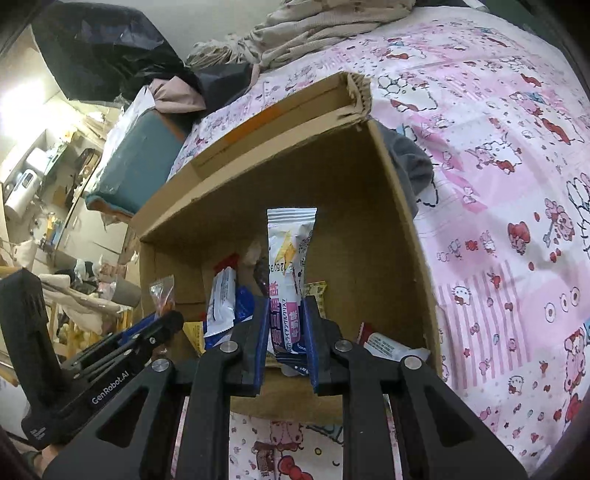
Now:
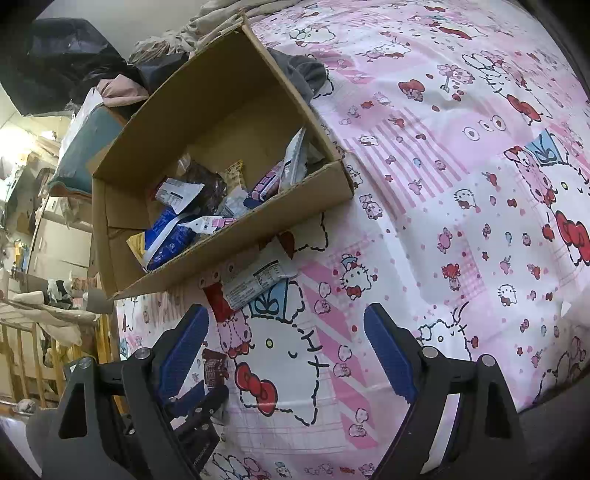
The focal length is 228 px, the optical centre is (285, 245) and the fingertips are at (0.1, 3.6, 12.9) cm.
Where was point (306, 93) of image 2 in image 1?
[412, 205]
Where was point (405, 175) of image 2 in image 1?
[480, 352]
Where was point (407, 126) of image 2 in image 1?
[501, 287]
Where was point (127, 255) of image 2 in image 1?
[182, 342]
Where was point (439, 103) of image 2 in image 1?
[537, 260]
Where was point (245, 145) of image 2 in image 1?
[330, 262]
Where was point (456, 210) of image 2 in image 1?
[504, 393]
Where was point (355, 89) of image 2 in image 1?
[463, 216]
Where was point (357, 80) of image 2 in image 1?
[468, 202]
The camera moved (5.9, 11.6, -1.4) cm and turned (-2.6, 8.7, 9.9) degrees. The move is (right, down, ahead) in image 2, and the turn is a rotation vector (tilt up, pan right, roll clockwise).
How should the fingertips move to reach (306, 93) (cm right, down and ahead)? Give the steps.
Match in image 1: (412, 205)
Lens distortion: too large to triangulate
Depth ≈ 22.8 cm
Right of the camera ≈ 2.5 cm
Down from the camera ≈ -18.3 cm
Offset = (right, down, depth) - fingertips = (2.5, -18.3, 22.8) - (0.1, 3.6, 12.9) = (2.4, -21.9, 9.9) cm
Would the fingertips close on that exact spot? no
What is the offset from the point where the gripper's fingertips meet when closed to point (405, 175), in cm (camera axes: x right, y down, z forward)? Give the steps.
Match in image 1: (480, 352)
Lens distortion: too large to triangulate
Depth ≈ 16.7 cm
Right of the camera ≈ 10.1 cm
Down from the camera ≈ -5.9 cm
Offset = (right, down, depth) - fingertips = (10.1, -5.9, 16.7) - (0.1, 3.6, 12.9) = (10.0, -9.5, 3.8) cm
Would the fingertips close on that exact spot? no
